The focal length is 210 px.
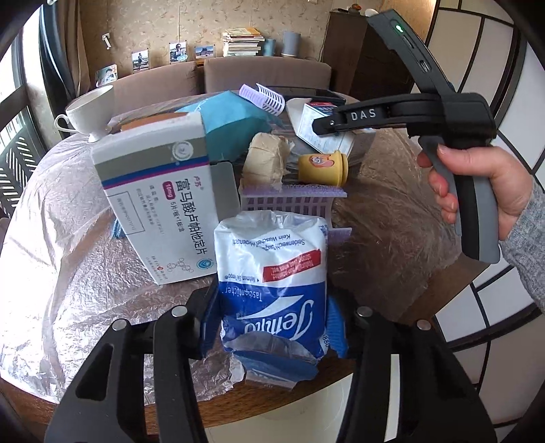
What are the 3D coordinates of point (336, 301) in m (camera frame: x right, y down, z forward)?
(0.029, 0.034, 0.084)

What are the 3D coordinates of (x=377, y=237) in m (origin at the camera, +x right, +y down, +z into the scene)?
(0.090, 0.012, 0.161)

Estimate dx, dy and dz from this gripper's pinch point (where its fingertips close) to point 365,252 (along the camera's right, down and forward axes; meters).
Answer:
(0.074, -0.012, 0.021)

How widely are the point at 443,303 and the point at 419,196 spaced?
0.132 m

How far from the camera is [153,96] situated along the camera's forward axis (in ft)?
3.107

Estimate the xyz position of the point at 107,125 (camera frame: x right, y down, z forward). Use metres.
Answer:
(-0.255, -0.152, 0.224)

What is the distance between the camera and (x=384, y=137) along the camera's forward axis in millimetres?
285

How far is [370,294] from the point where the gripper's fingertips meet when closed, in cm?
7.2

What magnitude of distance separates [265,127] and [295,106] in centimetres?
10.8

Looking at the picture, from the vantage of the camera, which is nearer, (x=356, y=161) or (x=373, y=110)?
(x=373, y=110)

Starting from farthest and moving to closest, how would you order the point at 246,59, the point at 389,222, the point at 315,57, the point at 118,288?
the point at 315,57, the point at 246,59, the point at 389,222, the point at 118,288

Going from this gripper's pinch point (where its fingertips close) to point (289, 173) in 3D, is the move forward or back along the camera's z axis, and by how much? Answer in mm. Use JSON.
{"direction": "forward", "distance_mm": 64}

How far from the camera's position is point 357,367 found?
0.052 meters

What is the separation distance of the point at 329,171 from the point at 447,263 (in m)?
0.154

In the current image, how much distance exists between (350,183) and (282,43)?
1.666 metres

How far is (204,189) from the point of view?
0.088 m

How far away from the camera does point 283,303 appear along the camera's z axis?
0.082m

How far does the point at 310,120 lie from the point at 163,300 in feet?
0.737

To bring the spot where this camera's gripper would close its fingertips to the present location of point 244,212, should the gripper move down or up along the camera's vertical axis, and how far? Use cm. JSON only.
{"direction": "up", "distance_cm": 4.0}

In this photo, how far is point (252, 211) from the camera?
0.098 m

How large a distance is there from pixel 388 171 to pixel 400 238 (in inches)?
4.02

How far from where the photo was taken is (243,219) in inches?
3.74

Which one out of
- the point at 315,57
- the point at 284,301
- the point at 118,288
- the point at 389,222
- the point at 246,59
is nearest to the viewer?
the point at 284,301

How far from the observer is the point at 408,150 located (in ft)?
0.904

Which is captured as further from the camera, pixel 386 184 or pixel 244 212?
pixel 386 184

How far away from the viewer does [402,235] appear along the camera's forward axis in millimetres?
166

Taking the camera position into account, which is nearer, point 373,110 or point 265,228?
point 265,228
